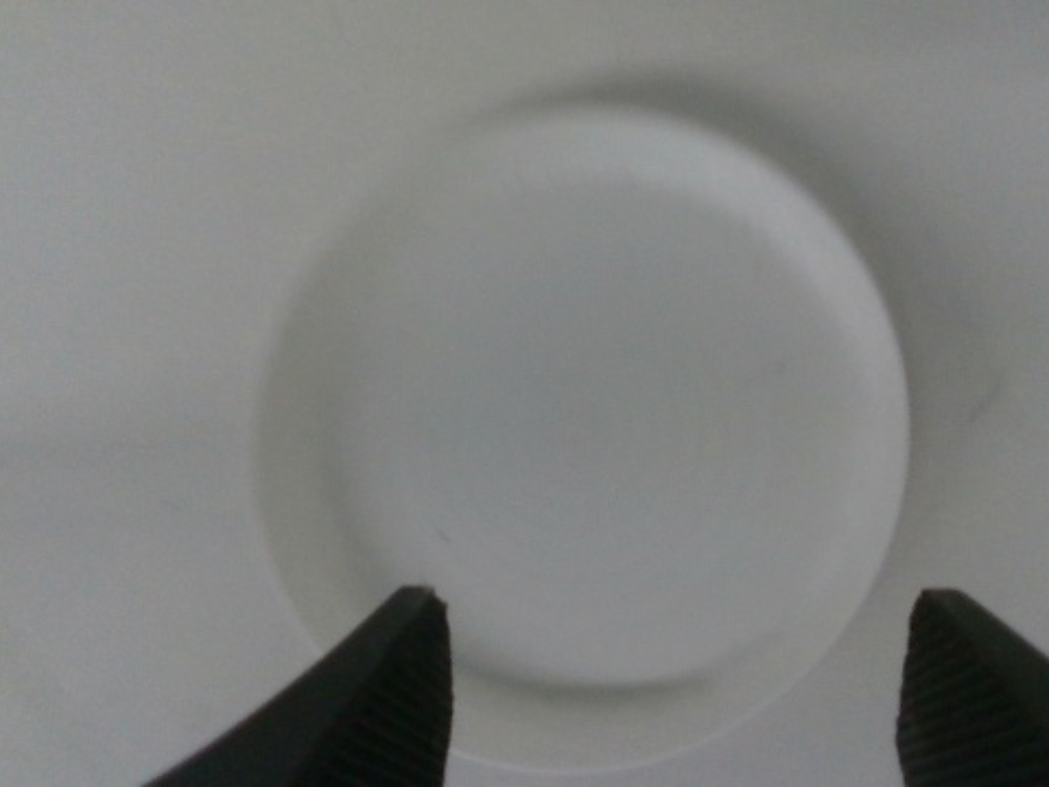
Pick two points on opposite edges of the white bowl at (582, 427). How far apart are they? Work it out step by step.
True size: about 18.0 cm
Edge pixels: (348, 239), (834, 640)
Size in pixels = sqrt((834 - 348)^2 + (640 - 239)^2) = 630 px
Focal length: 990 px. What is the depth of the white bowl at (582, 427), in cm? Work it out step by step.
Depth = focal length * true size / size in pixels = 990 * 18.0 / 630 = 28.3 cm
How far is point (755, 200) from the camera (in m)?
0.281
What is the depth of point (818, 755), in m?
0.269
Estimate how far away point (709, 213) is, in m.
0.286
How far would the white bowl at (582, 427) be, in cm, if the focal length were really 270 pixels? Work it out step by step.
Depth = focal length * true size / size in pixels = 270 * 18.0 / 630 = 7.7 cm
